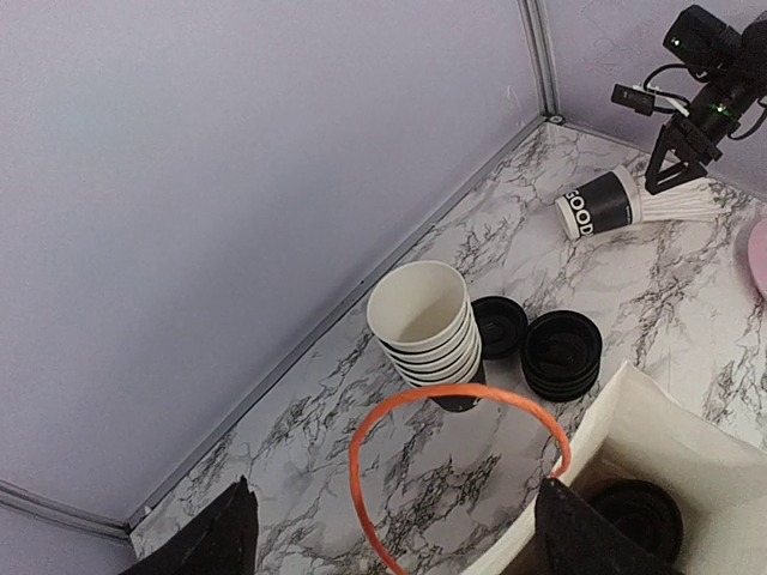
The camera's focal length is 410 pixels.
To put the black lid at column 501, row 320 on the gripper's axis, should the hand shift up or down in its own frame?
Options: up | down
down
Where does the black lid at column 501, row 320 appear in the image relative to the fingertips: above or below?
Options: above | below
above
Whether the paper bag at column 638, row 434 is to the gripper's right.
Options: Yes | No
Yes
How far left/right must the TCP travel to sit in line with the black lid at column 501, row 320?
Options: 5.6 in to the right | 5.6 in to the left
5.6 in to the right
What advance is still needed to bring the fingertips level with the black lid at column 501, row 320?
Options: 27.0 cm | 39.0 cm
39.0 cm
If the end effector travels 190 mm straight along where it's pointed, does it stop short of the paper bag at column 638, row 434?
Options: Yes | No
No
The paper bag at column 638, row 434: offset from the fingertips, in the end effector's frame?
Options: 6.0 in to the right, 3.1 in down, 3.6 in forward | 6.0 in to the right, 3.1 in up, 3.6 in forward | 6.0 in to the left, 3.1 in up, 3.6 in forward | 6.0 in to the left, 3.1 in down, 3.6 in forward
6.0 in to the right, 3.1 in down, 3.6 in forward
